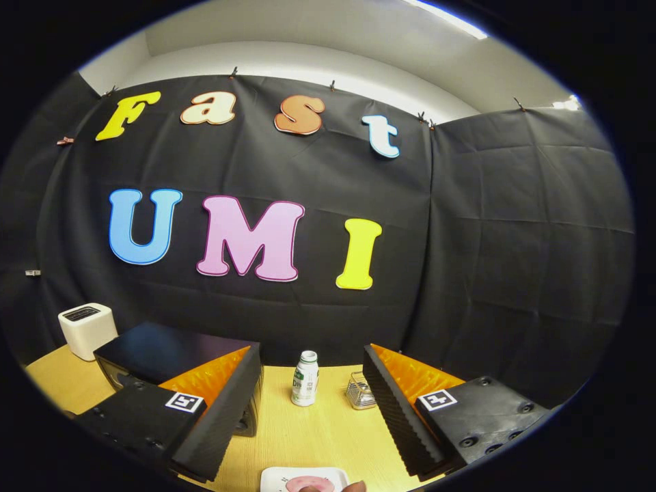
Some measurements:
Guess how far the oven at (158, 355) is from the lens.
0.296m
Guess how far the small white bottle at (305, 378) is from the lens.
0.421m
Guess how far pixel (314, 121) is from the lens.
0.805m
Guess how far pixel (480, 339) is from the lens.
0.660m
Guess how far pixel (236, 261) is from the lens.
0.711m
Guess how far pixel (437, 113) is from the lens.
1.048m
